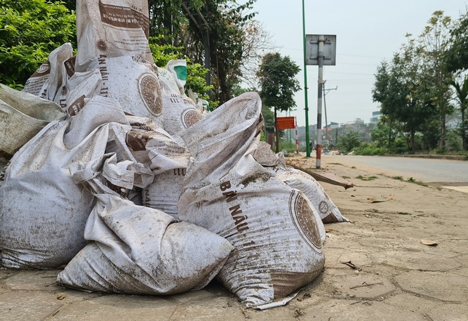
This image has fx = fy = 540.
**How far does the white woven plastic sack at 249,207 lie from the point of view of this shot?**
6.2 feet

**how far away is the point at 140,174 from the camera in this shot**
6.7 feet

**Which one's nearer, the point at 83,158 or the point at 1,57?**
The point at 83,158

